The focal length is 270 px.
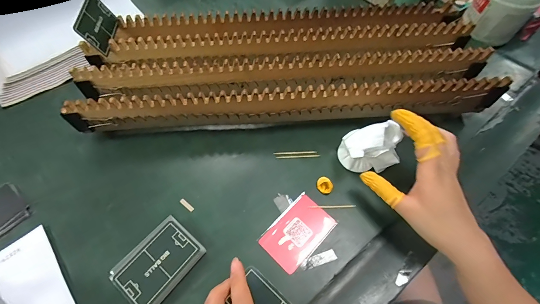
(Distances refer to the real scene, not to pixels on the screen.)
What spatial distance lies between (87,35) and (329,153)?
0.372 meters

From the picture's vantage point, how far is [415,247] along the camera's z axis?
33.7 centimetres

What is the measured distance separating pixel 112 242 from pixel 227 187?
6.01 inches

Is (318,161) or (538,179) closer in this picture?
(318,161)

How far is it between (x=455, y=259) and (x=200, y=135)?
1.158 ft

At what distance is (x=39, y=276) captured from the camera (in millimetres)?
310

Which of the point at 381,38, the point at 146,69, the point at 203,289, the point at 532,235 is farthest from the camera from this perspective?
the point at 532,235

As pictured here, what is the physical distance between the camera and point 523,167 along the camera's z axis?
1.175m

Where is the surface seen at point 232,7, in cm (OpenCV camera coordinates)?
(-7.8, -29.8, 55.9)

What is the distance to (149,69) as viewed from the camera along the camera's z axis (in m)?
0.374

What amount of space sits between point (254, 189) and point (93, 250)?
0.204m

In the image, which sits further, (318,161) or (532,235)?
(532,235)

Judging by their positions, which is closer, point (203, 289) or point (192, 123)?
point (203, 289)

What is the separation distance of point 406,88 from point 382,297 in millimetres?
256

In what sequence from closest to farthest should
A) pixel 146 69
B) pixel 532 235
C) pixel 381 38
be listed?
pixel 146 69 < pixel 381 38 < pixel 532 235

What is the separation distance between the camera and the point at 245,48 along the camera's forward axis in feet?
1.355

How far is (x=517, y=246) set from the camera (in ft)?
3.425

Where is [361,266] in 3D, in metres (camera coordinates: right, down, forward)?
(0.109, 0.136, 0.322)

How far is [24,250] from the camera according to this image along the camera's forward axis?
1.068 feet

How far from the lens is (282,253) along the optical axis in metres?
0.321

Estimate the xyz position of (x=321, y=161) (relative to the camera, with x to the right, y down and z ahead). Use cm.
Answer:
(7.3, 1.3, 38.3)

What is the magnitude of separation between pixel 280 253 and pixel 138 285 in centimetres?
15.9

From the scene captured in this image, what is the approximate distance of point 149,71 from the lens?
37.6 centimetres
